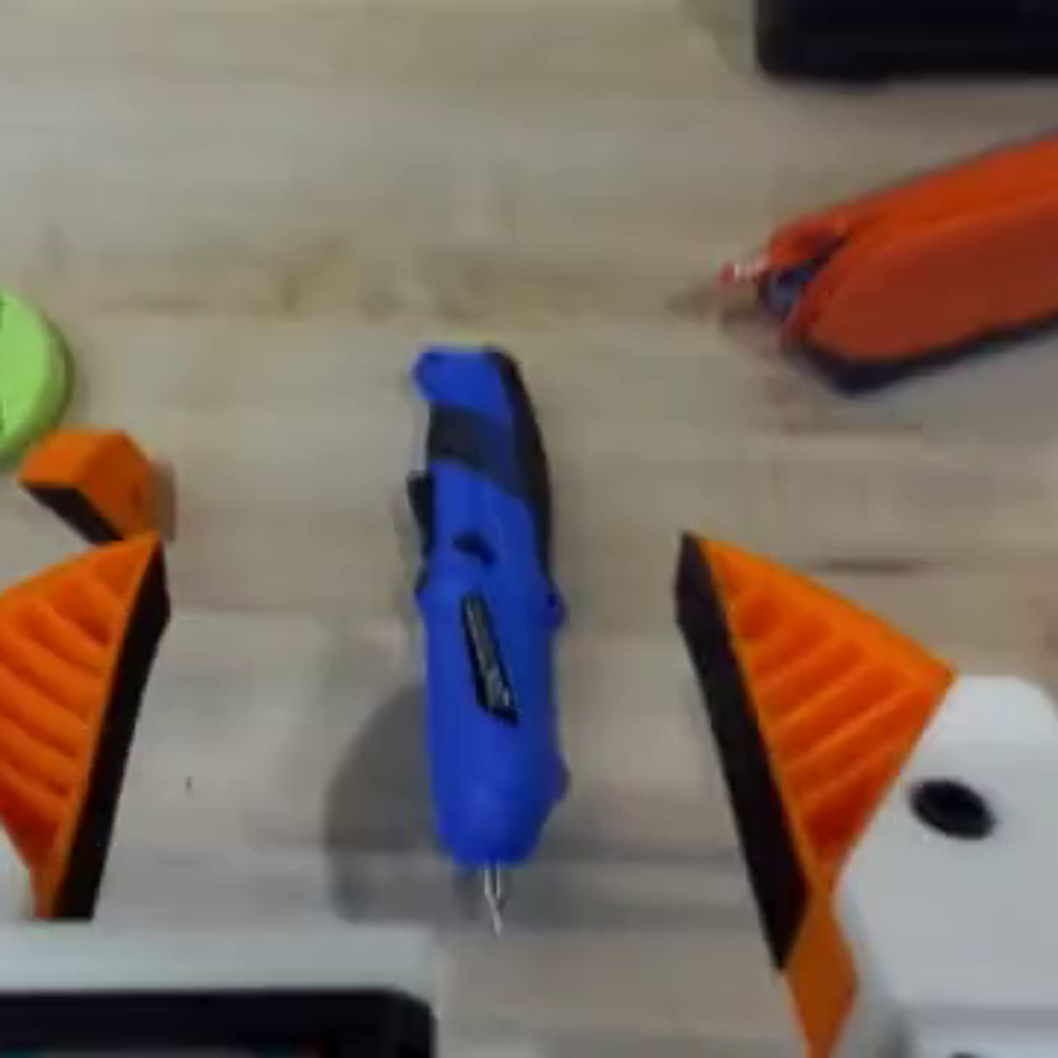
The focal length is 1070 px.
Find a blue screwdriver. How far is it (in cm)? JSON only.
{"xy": [480, 486], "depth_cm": 40.8}
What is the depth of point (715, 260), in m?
0.48
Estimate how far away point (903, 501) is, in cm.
44.0
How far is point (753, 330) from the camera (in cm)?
46.6
